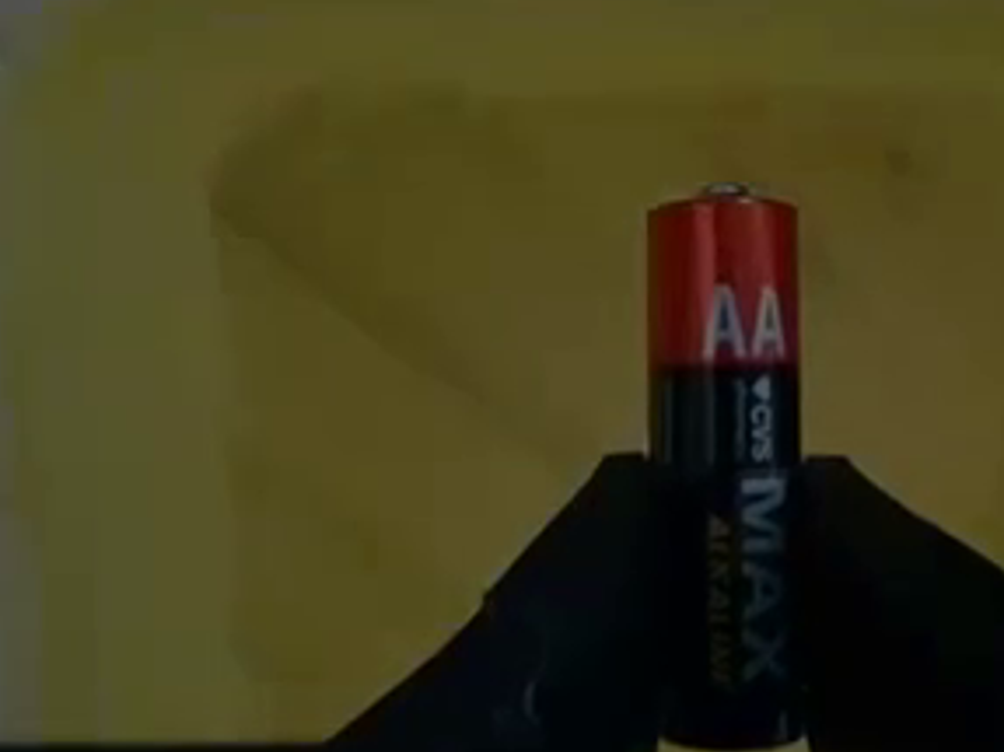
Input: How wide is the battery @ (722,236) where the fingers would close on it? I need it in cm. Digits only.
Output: 1
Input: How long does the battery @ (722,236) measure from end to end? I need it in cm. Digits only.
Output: 5
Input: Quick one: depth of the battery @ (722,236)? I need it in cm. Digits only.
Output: 10
